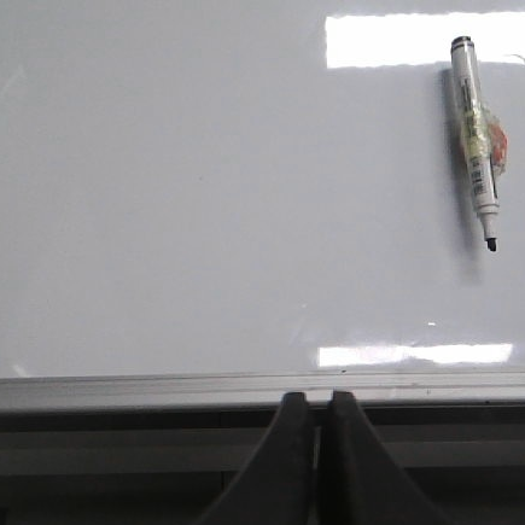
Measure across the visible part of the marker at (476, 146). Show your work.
Real span ≈ 13.7 cm
Edge pixels: (460, 36), (492, 250)
Apparent span = √((492 − 460)² + (250 − 36)²) = 216 px
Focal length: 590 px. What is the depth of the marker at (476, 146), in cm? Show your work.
Depth = focal length × real span / apparent span = 590 × 13.7 / 216 = 37.4 cm
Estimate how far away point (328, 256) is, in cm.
35.6
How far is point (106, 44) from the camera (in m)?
0.375
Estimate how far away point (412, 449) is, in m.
0.373
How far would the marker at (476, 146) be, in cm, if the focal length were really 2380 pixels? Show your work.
Depth = focal length × real span / apparent span = 2380 × 13.7 / 216 = 151.0 cm
